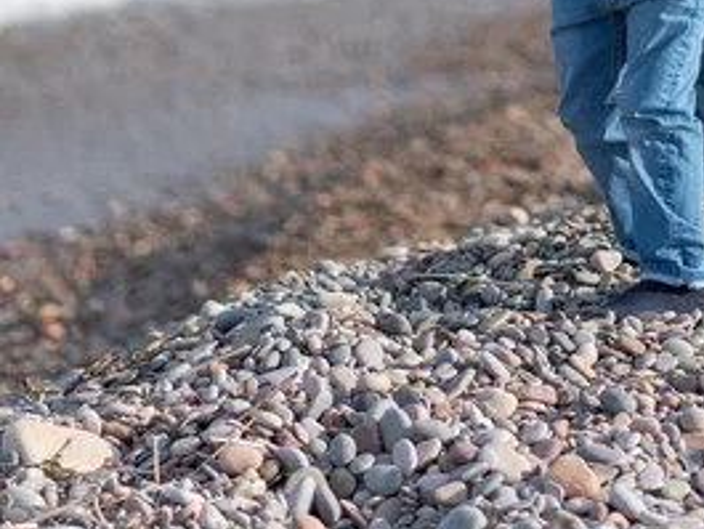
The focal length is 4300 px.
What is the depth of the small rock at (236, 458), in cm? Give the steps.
Opposite edges: (214, 458), (264, 458)
Actual size: about 7.9 cm
Apparent size = 264 - 214 = 50 px
Distance from the camera = focal length * actual size / apparent size = 4300 * 7.9 / 50 = 679.4 cm
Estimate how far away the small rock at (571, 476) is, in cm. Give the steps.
Opposite edges: (557, 457), (598, 498)
Actual size: about 8.9 cm
Apparent size = sqrt((598 - 557)^2 + (498 - 457)^2) = 58 px
Distance from the camera = focal length * actual size / apparent size = 4300 * 8.9 / 58 = 659.8 cm
